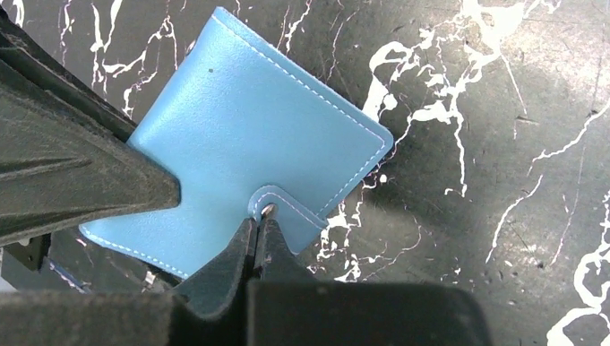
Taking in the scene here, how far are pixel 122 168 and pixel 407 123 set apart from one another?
14.9 cm

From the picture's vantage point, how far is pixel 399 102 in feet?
0.710

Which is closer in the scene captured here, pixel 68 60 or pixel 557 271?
pixel 557 271

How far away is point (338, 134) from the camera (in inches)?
5.63

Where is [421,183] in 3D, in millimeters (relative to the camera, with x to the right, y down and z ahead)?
(65, 6, 221)

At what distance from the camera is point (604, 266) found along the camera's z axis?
19.9 centimetres

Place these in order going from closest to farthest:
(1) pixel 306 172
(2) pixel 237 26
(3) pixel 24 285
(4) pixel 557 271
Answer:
(2) pixel 237 26 → (1) pixel 306 172 → (4) pixel 557 271 → (3) pixel 24 285

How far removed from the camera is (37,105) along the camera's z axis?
0.108 meters

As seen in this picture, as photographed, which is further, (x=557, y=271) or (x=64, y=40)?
(x=64, y=40)

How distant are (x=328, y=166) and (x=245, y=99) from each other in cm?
4.0

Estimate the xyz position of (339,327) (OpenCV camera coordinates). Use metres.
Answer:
(0.003, 0.013, 0.031)

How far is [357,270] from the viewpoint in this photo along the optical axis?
244 millimetres

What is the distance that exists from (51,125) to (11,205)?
0.035 metres

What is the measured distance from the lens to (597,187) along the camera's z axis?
19.4 cm

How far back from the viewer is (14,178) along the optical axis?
12.1 centimetres

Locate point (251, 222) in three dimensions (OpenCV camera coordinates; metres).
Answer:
(-0.019, 0.018, 0.137)

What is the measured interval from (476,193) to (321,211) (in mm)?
101

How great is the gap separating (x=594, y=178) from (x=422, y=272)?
9.6 cm

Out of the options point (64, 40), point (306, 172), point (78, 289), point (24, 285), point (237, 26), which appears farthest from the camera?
point (24, 285)

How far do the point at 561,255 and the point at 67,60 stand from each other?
1.161 feet

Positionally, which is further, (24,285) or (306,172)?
(24,285)

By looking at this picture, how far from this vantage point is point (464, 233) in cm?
21.9

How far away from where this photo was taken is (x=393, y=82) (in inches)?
8.48
